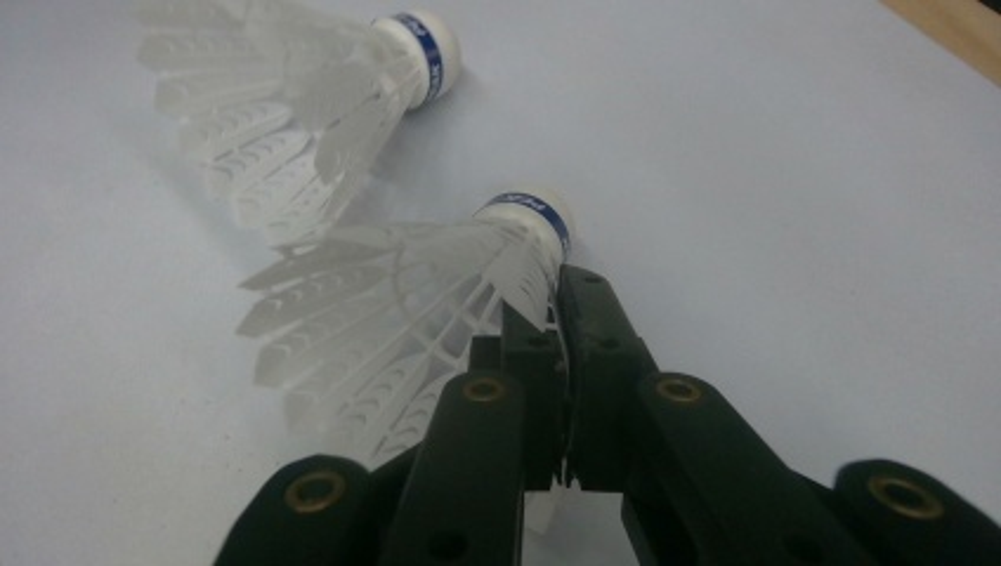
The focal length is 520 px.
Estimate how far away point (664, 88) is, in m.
0.189
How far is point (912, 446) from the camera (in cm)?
15.0
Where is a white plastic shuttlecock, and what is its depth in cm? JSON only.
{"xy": [374, 310], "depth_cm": 11.9}
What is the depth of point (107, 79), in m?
0.152
